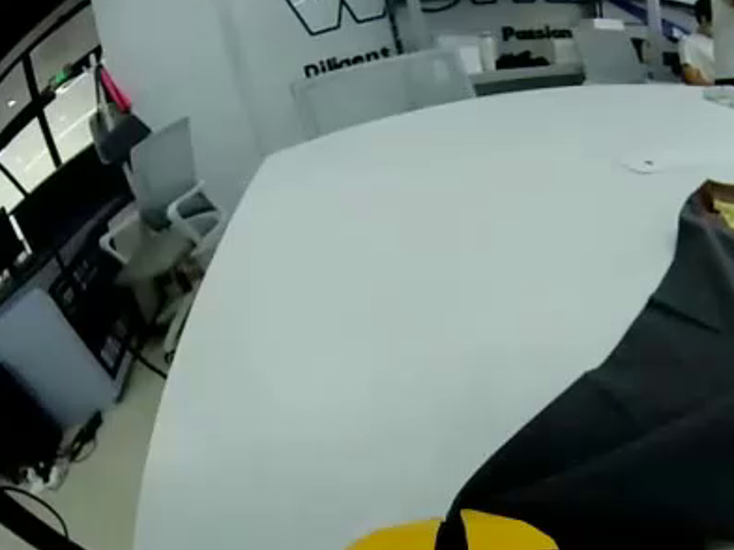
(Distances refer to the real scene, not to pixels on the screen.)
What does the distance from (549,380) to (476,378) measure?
0.035 meters

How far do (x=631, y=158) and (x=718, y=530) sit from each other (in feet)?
1.342

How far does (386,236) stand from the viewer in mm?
332

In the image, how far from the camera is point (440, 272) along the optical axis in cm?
26.2

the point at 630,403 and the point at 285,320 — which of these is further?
the point at 285,320

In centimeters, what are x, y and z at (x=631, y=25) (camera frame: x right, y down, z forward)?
(150.2, -167.9, 171.2)

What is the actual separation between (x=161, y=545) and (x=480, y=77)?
206.7cm

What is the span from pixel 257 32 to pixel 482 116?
2.034 metres

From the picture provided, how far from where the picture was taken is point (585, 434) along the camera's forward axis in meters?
0.124

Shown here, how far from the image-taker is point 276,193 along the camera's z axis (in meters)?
0.566

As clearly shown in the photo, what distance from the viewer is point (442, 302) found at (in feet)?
0.770

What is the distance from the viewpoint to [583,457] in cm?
11.5

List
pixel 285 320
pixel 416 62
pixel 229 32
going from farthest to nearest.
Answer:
1. pixel 229 32
2. pixel 416 62
3. pixel 285 320

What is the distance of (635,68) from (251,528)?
2.630m

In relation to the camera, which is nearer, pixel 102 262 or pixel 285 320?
pixel 285 320

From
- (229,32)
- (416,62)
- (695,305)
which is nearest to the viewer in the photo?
(695,305)

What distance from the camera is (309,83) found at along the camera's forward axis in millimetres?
891

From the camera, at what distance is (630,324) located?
17.3 cm

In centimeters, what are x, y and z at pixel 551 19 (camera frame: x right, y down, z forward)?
(116.3, -188.9, 217.7)

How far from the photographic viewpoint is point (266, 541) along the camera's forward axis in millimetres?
137

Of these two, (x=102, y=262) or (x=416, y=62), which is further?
(x=102, y=262)

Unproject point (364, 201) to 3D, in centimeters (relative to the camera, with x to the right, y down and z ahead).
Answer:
(-0.4, -7.9, 42.2)

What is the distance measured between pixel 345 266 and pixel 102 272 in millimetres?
1850
